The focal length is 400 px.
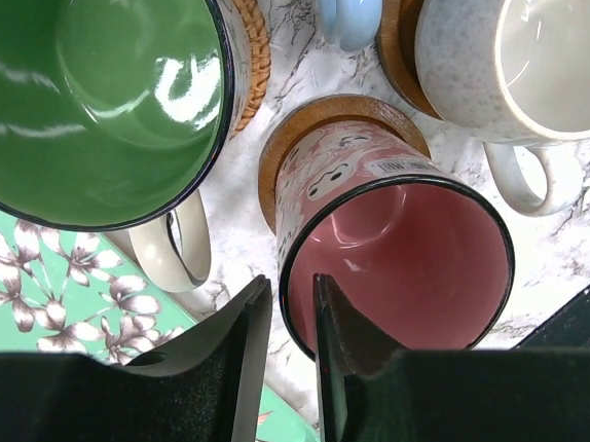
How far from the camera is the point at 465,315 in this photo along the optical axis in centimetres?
16.3

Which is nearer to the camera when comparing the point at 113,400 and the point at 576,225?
the point at 113,400

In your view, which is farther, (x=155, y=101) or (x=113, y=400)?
(x=155, y=101)

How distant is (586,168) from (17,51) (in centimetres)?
32.6

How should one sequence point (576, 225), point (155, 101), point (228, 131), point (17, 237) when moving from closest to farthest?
point (228, 131), point (155, 101), point (17, 237), point (576, 225)

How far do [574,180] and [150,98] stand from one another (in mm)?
211

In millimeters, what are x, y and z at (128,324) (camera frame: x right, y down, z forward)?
(-117, 73, 285)

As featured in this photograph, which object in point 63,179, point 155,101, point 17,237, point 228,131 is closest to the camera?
point 228,131

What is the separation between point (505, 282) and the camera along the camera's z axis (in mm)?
145

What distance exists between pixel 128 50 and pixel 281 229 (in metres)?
0.129

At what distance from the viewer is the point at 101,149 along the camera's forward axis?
0.200 meters

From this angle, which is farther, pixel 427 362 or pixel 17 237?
pixel 17 237

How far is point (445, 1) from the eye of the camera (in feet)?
0.549

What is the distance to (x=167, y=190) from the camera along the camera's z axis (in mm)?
143

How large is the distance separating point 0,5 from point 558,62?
241 mm

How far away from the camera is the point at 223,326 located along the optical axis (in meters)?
0.093

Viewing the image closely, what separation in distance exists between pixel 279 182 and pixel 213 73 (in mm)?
67

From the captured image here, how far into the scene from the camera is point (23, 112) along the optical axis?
164 mm

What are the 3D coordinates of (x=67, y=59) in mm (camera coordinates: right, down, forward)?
(-114, -81, 207)

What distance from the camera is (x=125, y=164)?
196 mm

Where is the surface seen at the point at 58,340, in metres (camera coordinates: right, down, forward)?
(-0.167, 0.085, 0.286)

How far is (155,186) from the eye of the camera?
158 millimetres

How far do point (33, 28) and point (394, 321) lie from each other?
20.4cm
